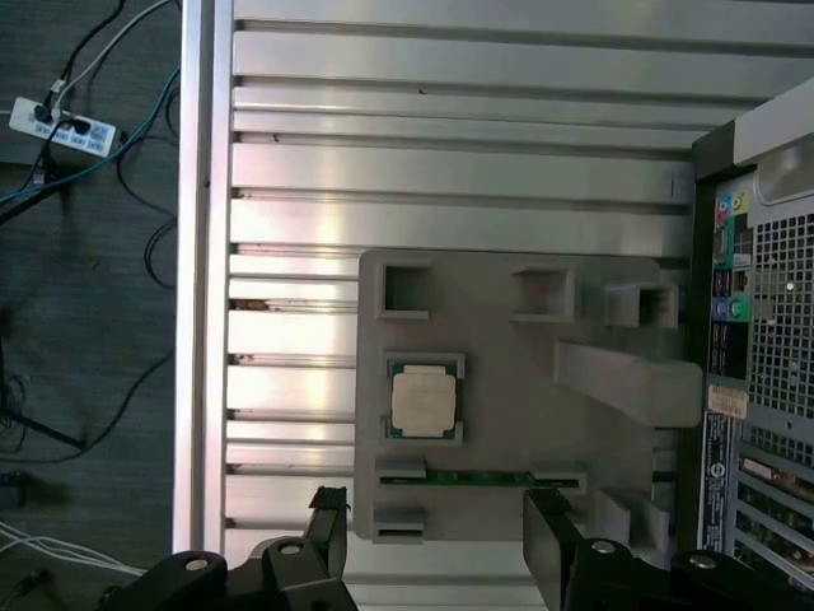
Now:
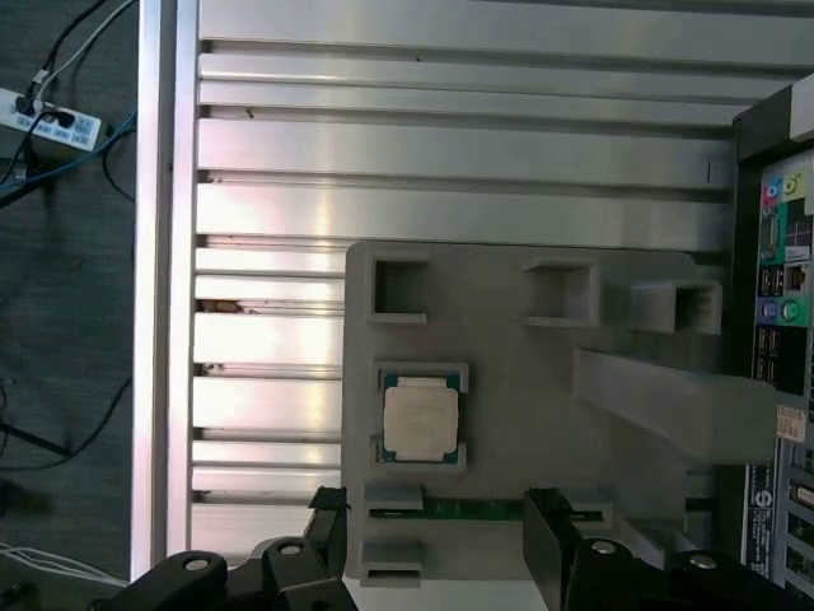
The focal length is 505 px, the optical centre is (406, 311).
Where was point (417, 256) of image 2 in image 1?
[421, 262]
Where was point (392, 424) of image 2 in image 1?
[399, 405]
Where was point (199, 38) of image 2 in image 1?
[232, 74]
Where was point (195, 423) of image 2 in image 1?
[228, 405]
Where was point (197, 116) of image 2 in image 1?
[231, 141]
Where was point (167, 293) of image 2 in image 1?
[204, 293]
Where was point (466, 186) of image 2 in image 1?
[462, 201]
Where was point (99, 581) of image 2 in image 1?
[115, 569]
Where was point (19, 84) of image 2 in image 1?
[38, 93]
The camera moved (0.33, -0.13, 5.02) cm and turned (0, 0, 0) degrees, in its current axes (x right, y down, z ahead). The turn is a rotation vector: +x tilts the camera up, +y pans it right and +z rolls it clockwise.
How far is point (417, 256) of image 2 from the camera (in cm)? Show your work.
Match in image 1: (421, 262)
Lens distortion: small
Corrected for the turn = (421, 262) rotated by (0, 0, 0) degrees = (421, 262)
Disparity in y = 262 - 256 = 6 px, too small to triangulate
Estimated depth: about 27.2 cm
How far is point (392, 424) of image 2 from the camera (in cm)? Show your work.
Match in image 1: (399, 405)
Lens distortion: small
Corrected for the turn = (399, 405) rotated by (0, 0, 0) degrees = (399, 405)
Disparity in y = 405 - 424 = -19 px
Pixels from centre = 405 - 311 = 94 px
Depth = (focal length * move down - pixels from centre * move ahead) / disparity = (505 * (-0.13) - 94 * 5.02) / (-19) = (-65.65 - 471.88) / (-19) = -537.53 / (-19) = 28.3 cm
